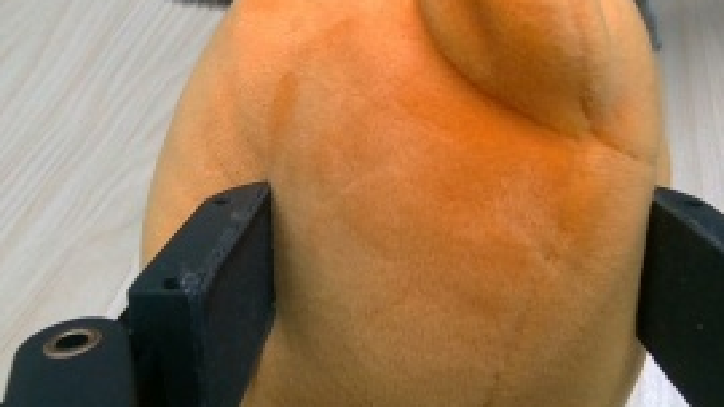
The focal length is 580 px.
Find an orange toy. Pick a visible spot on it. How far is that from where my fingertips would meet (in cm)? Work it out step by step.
Where the fingertips would meet: pixel (450, 218), depth ~ 11.2 cm
Orange toy: pixel (406, 226), depth ~ 8.0 cm
Ahead = object depth - fingertip depth = 8.0 - 11.2 = -3.2 cm
Right of the fingertips ~ -0.9 cm
Down from the fingertips ~ -0.1 cm
Distance = sqrt(ahead**2 + right**2 + down**2) = sqrt((-3.2)**2 + (-0.9)**2 + (-0.1)**2) = 3.3 cm
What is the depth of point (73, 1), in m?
0.340
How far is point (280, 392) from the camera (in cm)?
8.6
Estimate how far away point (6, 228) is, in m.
0.228
